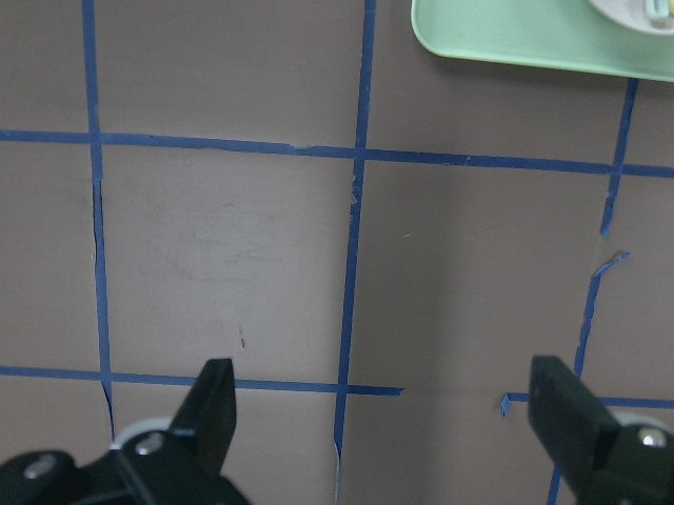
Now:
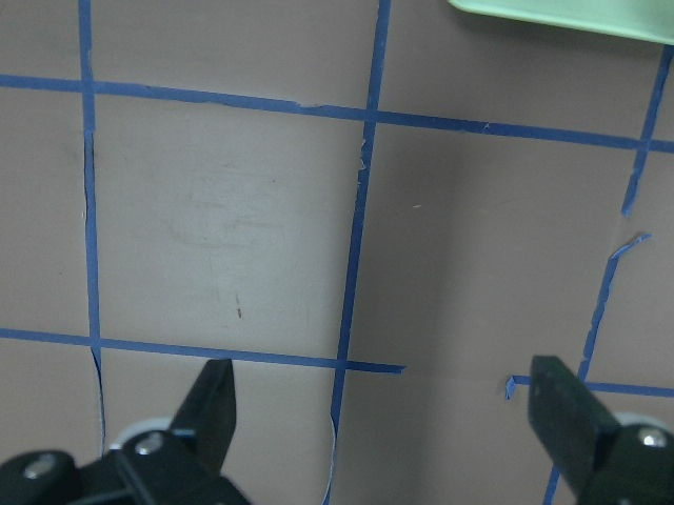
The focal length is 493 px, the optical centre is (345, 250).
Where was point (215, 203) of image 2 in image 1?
[217, 241]
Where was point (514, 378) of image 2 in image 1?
[508, 395]
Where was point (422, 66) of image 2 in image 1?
[405, 107]
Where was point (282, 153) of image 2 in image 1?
[278, 191]
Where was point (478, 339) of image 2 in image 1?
[472, 359]
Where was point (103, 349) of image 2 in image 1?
[113, 383]
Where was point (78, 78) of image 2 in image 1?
[86, 131]
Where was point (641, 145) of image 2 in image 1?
[614, 170]
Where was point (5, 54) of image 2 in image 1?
[19, 111]
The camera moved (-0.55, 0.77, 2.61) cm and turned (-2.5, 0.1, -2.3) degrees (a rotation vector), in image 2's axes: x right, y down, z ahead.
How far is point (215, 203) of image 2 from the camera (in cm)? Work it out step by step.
Match in image 1: (217, 241)
Lens distortion: small
Corrected for the turn = (217, 241) rotated by (2.5, -0.1, 2.3) degrees = (217, 214)
Parallax in y = 214 - 203 = 11 px
Pixels from centre = 214 - 250 = -36 px
Depth = (focal length * move down - pixels from centre * move ahead) / parallax = (493 * 0.77 - (-36) * 2.61) / 11 = (379.61 - (-93.96)) / 11 = 473.57 / 11 = 43.1 cm
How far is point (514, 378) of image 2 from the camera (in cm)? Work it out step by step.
Match in image 1: (508, 395)
Lens distortion: small
Corrected for the turn = (508, 395) rotated by (2.5, -0.1, 2.3) degrees = (500, 378)
Parallax in x = 500 - 514 = -14 px
Pixels from centre = 500 - 345 = 155 px
Depth = (focal length * move right - pixels from centre * move ahead) / parallax = (493 * (-0.55) - 155 * 2.61) / (-14) = (-271.15 - 404.55) / (-14) = -675.7 / (-14) = 48.3 cm
